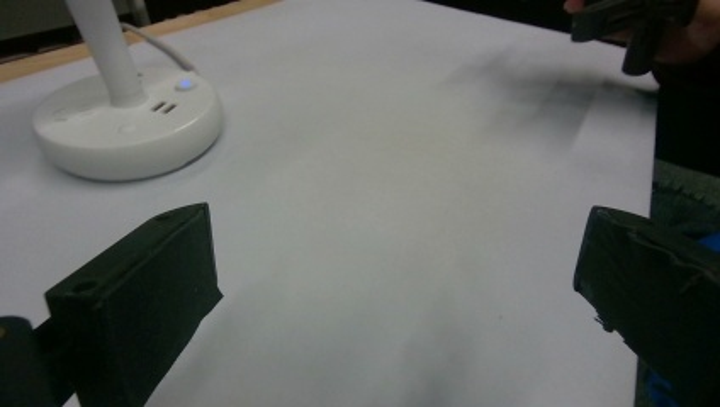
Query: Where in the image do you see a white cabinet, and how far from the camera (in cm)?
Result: The camera can't see the white cabinet from here.
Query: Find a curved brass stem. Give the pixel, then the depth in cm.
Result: I can't see the curved brass stem here.
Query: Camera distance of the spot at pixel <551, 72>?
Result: The depth is 41.3 cm.
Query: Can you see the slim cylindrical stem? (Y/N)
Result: Y
